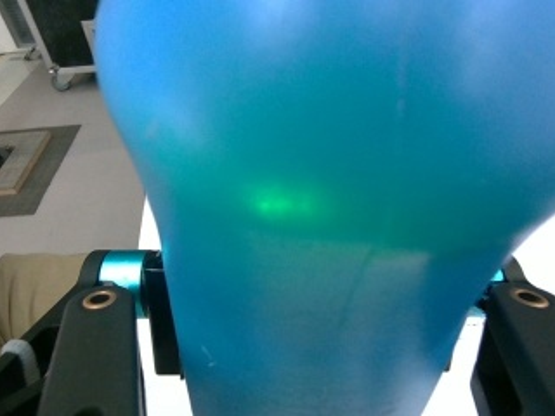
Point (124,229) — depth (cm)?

119

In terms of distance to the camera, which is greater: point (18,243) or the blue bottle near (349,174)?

point (18,243)

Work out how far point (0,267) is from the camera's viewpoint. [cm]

42

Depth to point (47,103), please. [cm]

185

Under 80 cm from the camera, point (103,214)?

Nope

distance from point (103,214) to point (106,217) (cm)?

3

